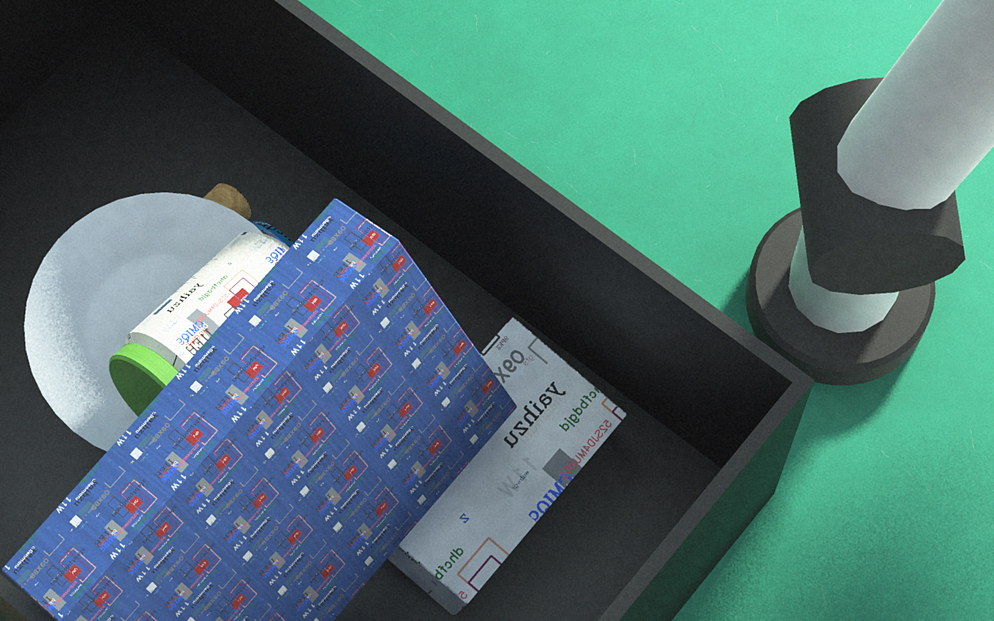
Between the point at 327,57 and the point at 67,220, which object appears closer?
the point at 327,57

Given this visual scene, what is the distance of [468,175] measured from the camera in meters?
1.580

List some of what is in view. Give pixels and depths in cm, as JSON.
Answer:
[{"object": "box", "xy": [508, 470], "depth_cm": 161.7}]

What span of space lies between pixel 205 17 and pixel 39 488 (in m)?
0.337

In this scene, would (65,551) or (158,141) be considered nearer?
(65,551)

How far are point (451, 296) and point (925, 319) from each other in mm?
324

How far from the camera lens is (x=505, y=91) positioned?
5.893ft

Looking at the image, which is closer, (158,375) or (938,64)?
(938,64)

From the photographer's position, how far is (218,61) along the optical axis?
5.721 feet

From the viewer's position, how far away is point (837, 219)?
1515mm

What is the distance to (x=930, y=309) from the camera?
170.0 cm

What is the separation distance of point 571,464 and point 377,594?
0.518ft

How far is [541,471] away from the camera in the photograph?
162.1 cm

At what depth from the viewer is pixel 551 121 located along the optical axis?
5.864ft

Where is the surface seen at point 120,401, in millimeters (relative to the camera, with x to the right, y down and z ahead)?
(-245, 59, 1626)

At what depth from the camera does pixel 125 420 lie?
5.313 ft

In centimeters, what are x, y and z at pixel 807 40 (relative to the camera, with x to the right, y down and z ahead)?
(22.5, -19.6, 181.3)

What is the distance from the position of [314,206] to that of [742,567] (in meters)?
0.392
